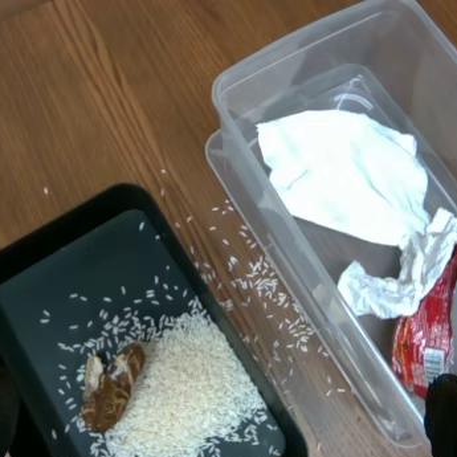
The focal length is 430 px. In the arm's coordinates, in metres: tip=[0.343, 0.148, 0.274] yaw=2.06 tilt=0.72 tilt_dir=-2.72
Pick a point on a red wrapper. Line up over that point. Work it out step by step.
Red wrapper: at (428, 330)
Spot straight below the gripper: (201, 364)
Gap right in the picture ≈ 0.189 m
Gap up in the picture ≈ 0.030 m
Picture right, in the arm's axes = (cos(yaw), sin(yaw)) = (cos(2.06), sin(2.06)) = (-0.470, 0.883)
Picture up, in the arm's axes = (-sin(yaw), cos(yaw)) = (-0.883, -0.470)
Move = gap right × picture right + gap up × picture up = 0.189 × (-0.470, 0.883) + 0.030 × (-0.883, -0.470) = (-0.115, 0.153) m
Target = tip + move = (0.343, 0.148) + (-0.115, 0.153) = (0.228, 0.301) m
Distance to move = √((-0.115)² + 0.153²) = 0.191 m
Lined up to begin with (within 0.02 m)? 0.191 ≥ 0.02, so no
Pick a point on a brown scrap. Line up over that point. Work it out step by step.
Brown scrap: at (110, 384)
Spot straight below the gripper: (201, 364)
Gap right in the picture ≈ -0.072 m
Gap up in the picture ≈ -0.016 m
Picture right, in the arm's axes = (cos(yaw), sin(yaw)) = (cos(2.06), sin(2.06)) = (-0.470, 0.883)
Picture up, in the arm's axes = (-sin(yaw), cos(yaw)) = (-0.883, -0.470)
Move = gap right × picture right + gap up × picture up = -0.072 × (-0.470, 0.883) + (-0.016) × (-0.883, -0.470) = (0.048, -0.056) m
Target = tip + move = (0.343, 0.148) + (0.048, -0.056) = (0.391, 0.092) m
Distance to move = √(0.048² + (-0.056)²) = 0.074 m
Lined up to begin with (within 0.02 m)? 0.074 ≥ 0.02, so no
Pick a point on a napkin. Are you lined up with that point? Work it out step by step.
Napkin: at (342, 172)
Spot straight below the gripper: (201, 364)
Gap right in the picture ≈ 0.124 m
Gap up in the picture ≈ 0.170 m
Picture right, in the arm's axes = (cos(yaw), sin(yaw)) = (cos(2.06), sin(2.06)) = (-0.470, 0.883)
Picture up, in the arm's axes = (-sin(yaw), cos(yaw)) = (-0.883, -0.470)
Move = gap right × picture right + gap up × picture up = 0.124 × (-0.470, 0.883) + 0.170 × (-0.883, -0.470) = (-0.208, 0.030) m
Target = tip + move = (0.343, 0.148) + (-0.208, 0.030) = (0.135, 0.178) m
Distance to move = √((-0.208)² + 0.030²) = 0.210 m
Lined up (within 0.02 m)? 0.210 ≥ 0.02, so no
